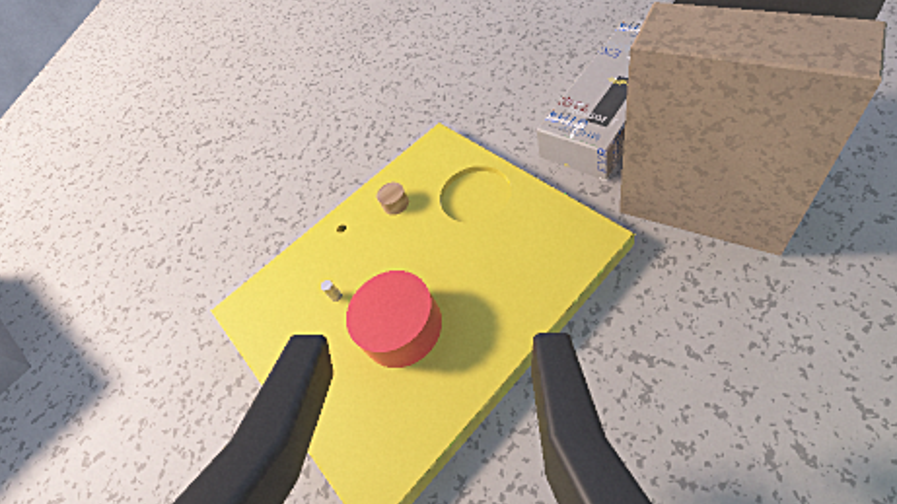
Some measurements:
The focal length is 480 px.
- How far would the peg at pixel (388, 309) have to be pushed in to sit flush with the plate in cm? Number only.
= 1.5
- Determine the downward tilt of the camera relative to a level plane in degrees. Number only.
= 55
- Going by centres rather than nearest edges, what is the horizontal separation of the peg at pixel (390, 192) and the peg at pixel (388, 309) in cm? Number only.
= 5.8
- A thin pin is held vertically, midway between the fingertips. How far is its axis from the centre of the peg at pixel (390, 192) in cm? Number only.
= 9.4
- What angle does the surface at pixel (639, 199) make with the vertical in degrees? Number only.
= 0
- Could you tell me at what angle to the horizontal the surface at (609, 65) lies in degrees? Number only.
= 0
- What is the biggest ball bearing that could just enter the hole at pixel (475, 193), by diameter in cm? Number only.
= 3.1
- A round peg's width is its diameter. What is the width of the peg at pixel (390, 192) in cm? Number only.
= 1.2
